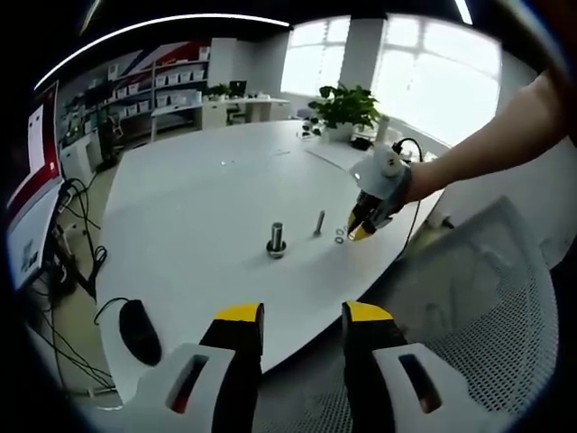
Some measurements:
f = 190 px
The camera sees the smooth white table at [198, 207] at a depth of 42 centimetres.
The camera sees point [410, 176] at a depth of 25 centimetres.
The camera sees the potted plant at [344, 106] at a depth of 89 centimetres.
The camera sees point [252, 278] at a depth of 30 centimetres.
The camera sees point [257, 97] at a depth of 320 centimetres.
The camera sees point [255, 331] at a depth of 8 centimetres.
